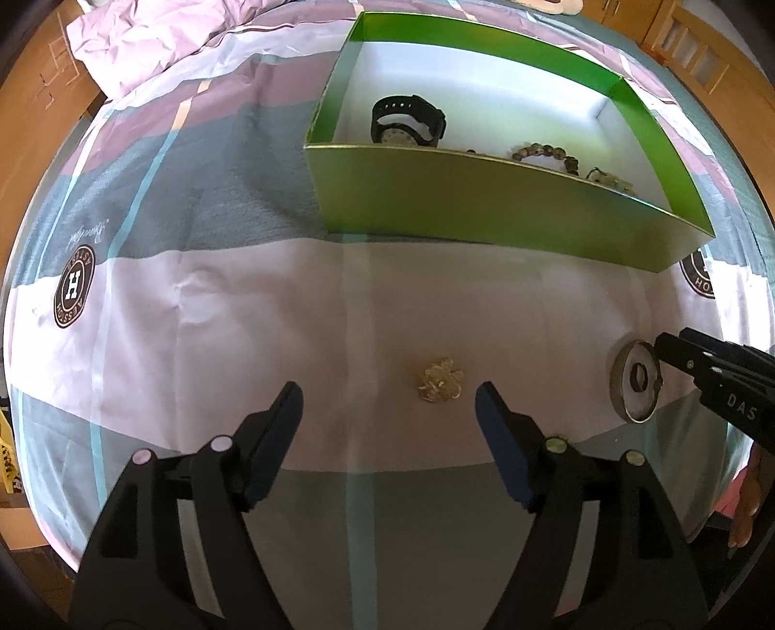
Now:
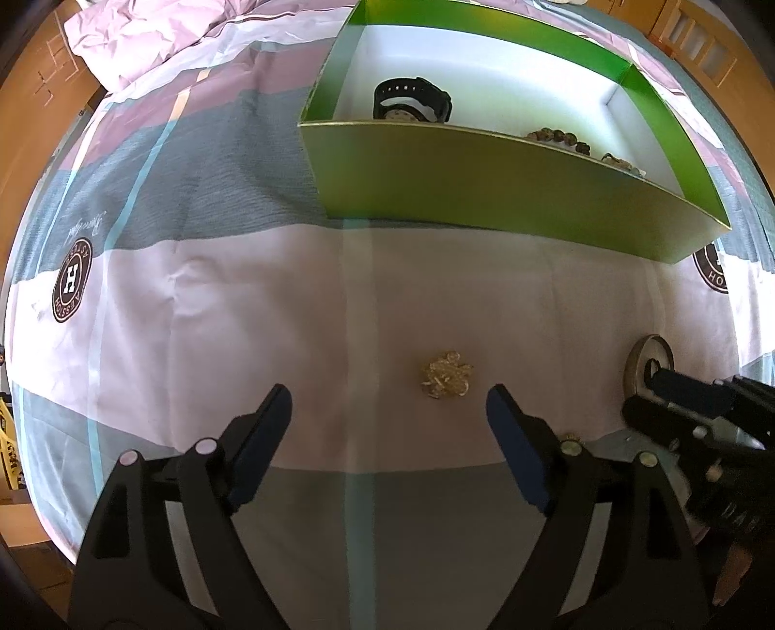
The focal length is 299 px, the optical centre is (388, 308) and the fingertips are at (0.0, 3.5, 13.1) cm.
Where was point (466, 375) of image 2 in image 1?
[459, 380]
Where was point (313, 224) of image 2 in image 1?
[315, 238]
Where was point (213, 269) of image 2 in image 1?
[219, 280]
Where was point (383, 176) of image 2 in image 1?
[381, 195]
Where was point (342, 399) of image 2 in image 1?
[343, 402]
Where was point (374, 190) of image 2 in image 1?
[372, 208]
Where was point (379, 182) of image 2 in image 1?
[377, 200]
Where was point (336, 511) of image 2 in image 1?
[338, 508]
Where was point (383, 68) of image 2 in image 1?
[380, 84]
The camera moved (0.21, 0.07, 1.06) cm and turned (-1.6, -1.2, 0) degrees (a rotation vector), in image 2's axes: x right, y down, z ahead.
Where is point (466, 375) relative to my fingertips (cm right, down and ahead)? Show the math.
Match in image 1: (459, 380)
Lens distortion: small
With the camera's turn undone = (459, 380) rotated by (1.6, 1.2, 0) degrees = (465, 372)
Shift in y = 372 − 375 = -3 px, too small to triangulate
Depth ≈ 13.1 cm
Right of the camera ≈ 3.6 cm
Down from the camera ≈ 3.1 cm
From the fingertips = (right, down, depth) − fingertips = (3.6, 3.1, 13.1) − (0.0, 3.5, 13.1) = (3.6, -0.4, 0.0) cm
Between the fingers? maybe
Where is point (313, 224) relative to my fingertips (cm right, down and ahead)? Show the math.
Match in image 1: (315, 238)
Lens distortion: small
With the camera's turn undone = (315, 238) rotated by (1.6, 1.2, 0) degrees = (321, 229)
Shift in x = 321 − 313 = 8 px, too small to triangulate
Depth ≈ 15.6 cm
Right of the camera ≈ -4.1 cm
Down from the camera ≈ -4.6 cm
From the fingertips = (right, down, depth) − fingertips = (-4.1, -4.6, 15.6) − (0.0, 3.5, 13.1) = (-4.1, -8.1, 2.5) cm
Between the fingers? no
